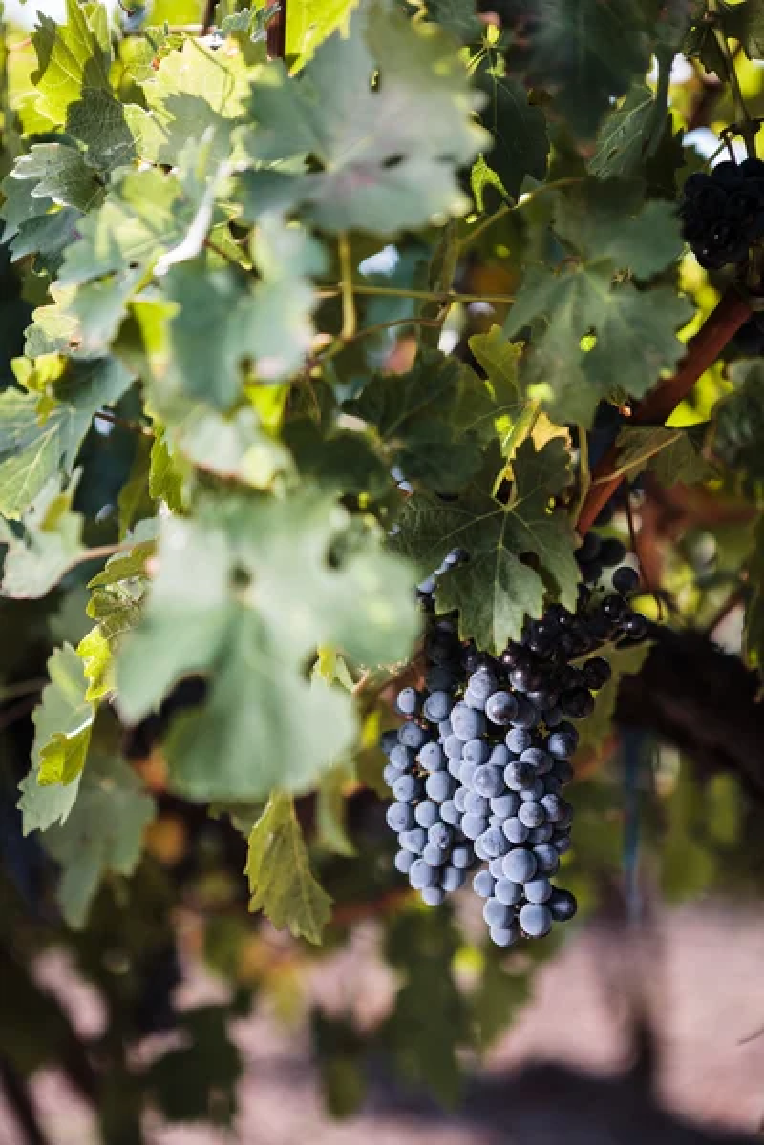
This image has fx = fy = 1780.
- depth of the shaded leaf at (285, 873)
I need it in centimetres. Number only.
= 92.9
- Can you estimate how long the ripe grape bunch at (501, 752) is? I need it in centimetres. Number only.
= 18.4
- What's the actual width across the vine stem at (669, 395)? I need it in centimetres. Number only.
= 1.3
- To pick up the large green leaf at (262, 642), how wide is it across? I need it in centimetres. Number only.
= 11.5
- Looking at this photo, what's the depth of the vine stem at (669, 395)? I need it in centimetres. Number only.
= 88.6
